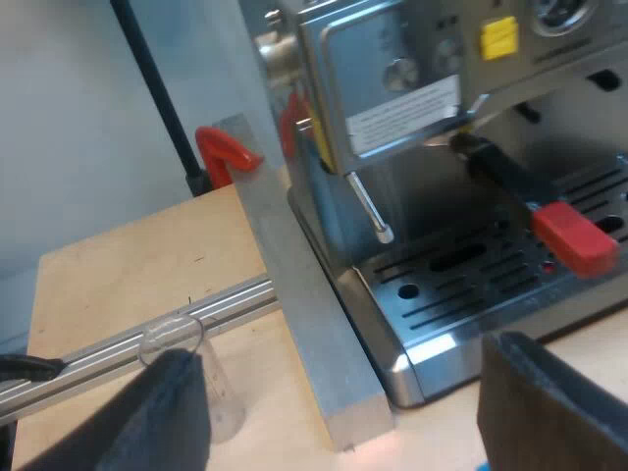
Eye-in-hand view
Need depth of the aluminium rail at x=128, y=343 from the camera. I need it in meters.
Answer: I'd estimate 0.606 m.
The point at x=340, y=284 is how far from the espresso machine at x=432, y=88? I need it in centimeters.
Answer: I'd say 24.3 cm.
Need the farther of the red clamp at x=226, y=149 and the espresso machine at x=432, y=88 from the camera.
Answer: I think the red clamp.
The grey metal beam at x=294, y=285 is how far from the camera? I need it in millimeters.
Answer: 568 mm or so.
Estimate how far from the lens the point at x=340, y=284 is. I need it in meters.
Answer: It's roughly 0.549 m from the lens.
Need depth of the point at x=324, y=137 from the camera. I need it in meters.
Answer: Approximately 0.356 m.
